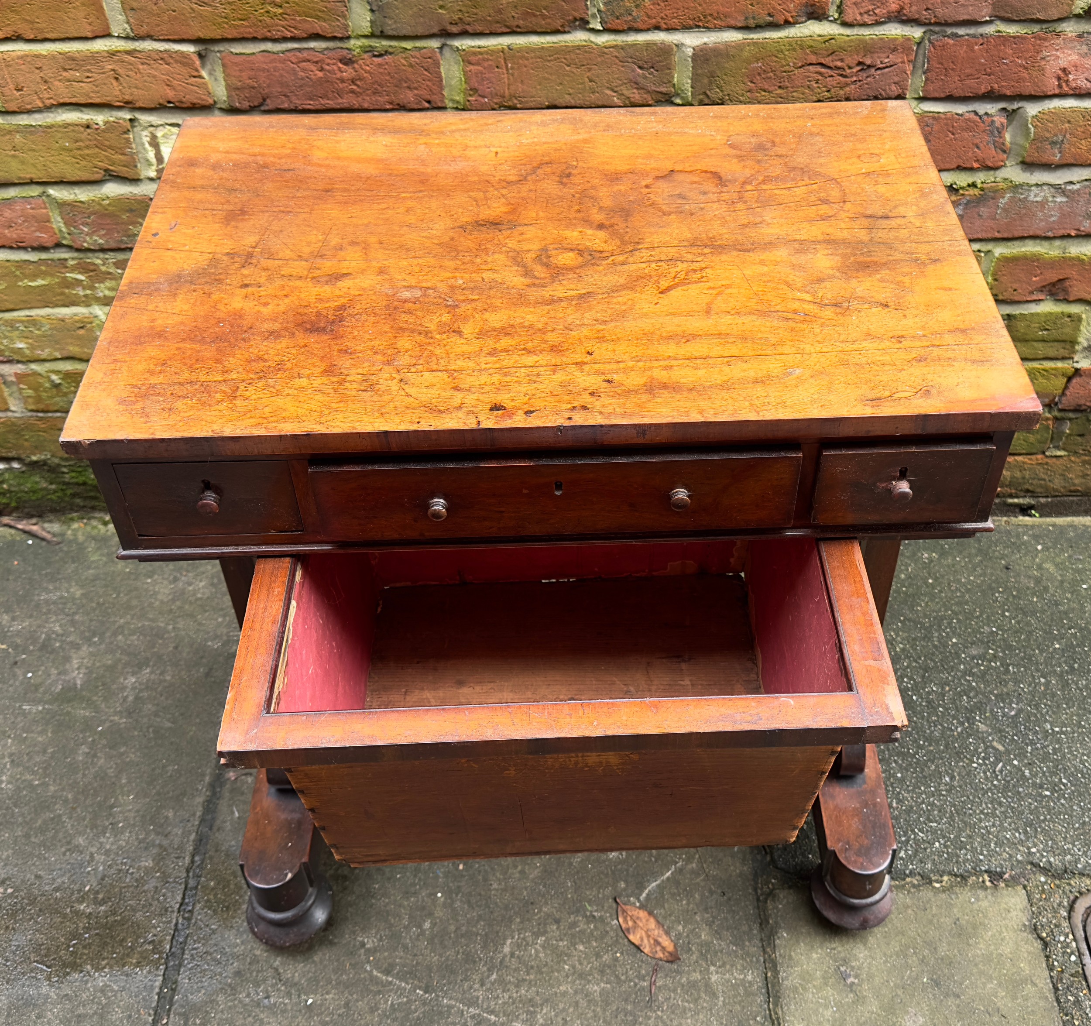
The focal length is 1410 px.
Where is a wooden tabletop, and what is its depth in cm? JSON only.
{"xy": [547, 285], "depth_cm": 101.4}
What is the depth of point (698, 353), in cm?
96.7
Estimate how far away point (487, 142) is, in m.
1.129
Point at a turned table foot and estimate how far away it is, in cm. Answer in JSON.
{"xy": [854, 843], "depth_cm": 113.1}
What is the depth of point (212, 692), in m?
1.357
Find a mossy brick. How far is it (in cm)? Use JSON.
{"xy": [802, 69], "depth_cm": 120.4}
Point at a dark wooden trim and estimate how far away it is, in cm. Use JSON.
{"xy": [565, 434], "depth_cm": 92.6}
